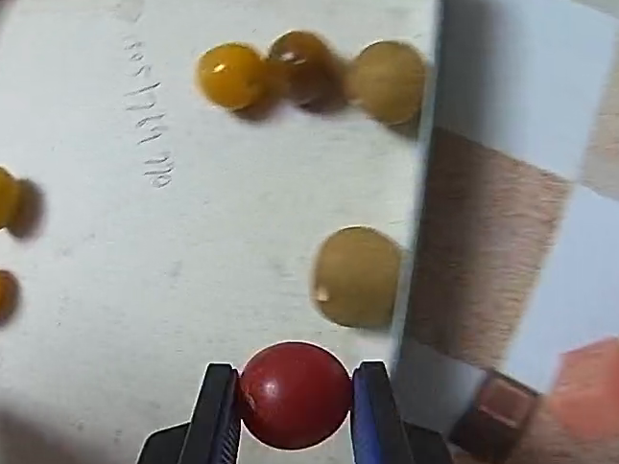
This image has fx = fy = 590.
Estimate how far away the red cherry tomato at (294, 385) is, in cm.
12.3
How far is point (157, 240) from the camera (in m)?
0.19
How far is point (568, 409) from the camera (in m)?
0.16
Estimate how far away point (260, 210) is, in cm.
18.6
